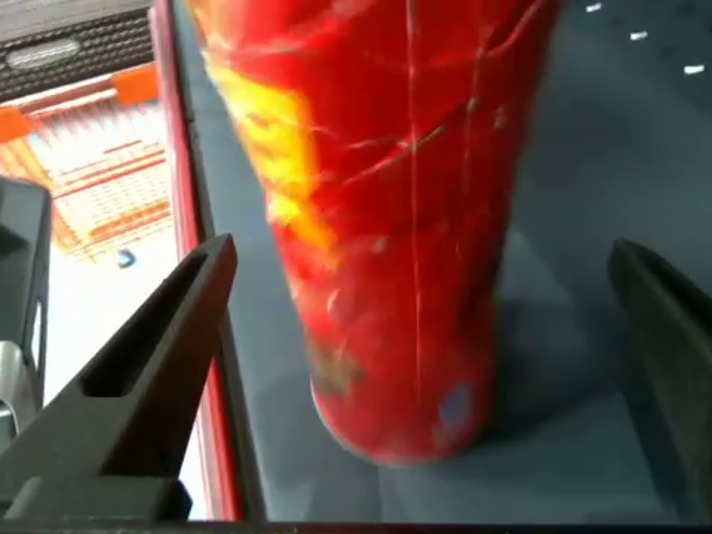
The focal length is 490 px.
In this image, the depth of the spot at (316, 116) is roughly 8 centimeters.
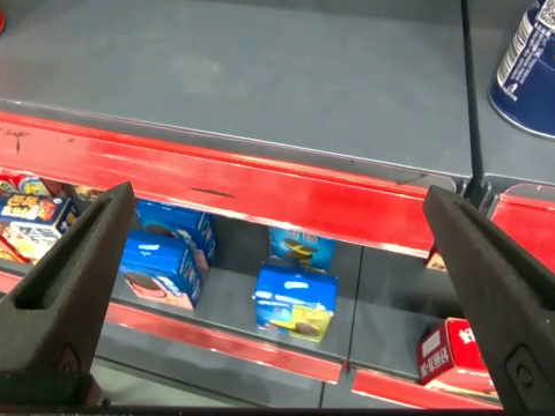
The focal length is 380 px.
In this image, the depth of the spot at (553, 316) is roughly 8 centimeters.
